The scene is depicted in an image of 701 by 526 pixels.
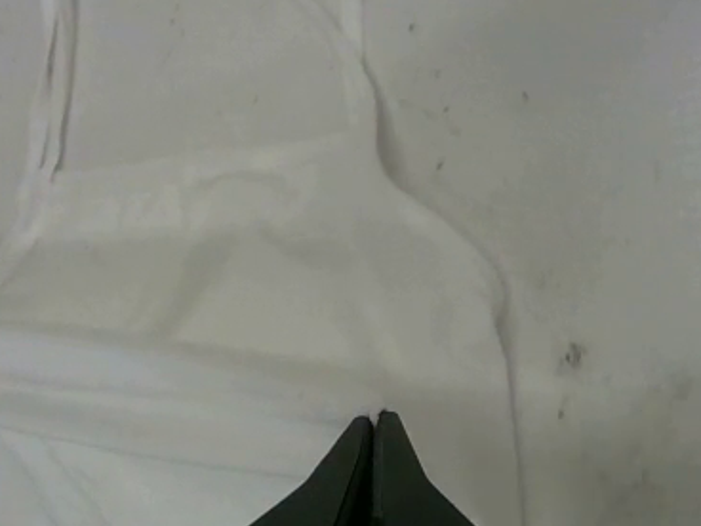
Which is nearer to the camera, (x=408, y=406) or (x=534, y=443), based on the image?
(x=534, y=443)

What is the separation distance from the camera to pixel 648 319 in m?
0.21

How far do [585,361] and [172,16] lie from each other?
0.728 ft

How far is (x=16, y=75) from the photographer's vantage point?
39.7cm

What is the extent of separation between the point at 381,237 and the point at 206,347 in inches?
3.86

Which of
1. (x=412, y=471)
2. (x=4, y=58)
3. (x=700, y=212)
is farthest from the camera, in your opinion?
(x=4, y=58)

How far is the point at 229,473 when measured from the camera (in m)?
0.30

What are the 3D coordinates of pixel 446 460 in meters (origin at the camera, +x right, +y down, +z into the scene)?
(0.032, 0.067, 0.247)

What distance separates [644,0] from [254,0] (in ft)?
0.49

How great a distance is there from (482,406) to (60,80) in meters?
0.26

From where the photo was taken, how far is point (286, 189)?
28.8 cm

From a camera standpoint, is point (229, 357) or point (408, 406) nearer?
point (408, 406)

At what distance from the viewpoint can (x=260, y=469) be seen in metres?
0.29

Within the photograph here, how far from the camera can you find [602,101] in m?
0.22

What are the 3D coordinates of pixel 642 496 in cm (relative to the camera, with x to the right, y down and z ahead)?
(8.5, 6.8, 20.7)

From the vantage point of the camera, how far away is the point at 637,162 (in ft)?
0.69

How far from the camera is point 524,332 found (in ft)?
0.76

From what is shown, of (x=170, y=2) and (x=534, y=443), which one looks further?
(x=170, y=2)

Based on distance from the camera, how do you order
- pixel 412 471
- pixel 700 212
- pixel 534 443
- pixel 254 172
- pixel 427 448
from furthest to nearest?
pixel 254 172 → pixel 427 448 → pixel 534 443 → pixel 700 212 → pixel 412 471

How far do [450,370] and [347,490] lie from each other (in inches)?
5.81

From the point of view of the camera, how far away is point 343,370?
0.894ft

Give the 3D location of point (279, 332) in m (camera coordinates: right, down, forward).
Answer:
(-0.027, 0.027, 0.292)

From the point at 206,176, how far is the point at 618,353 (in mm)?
181
